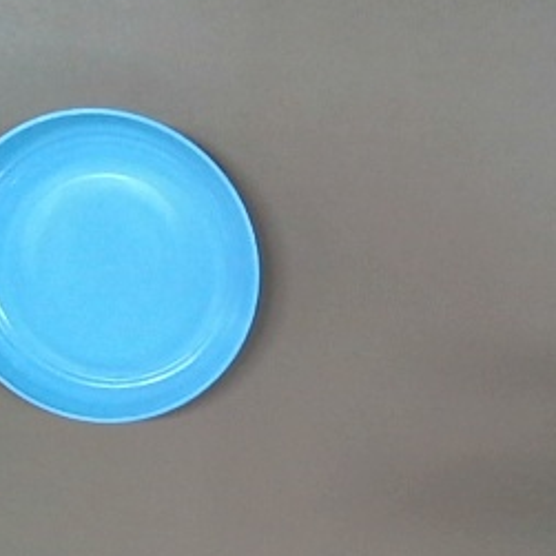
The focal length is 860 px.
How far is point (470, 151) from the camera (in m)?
0.542
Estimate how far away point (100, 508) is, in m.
0.599
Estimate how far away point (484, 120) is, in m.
0.537
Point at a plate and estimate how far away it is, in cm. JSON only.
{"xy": [103, 295], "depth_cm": 55.7}
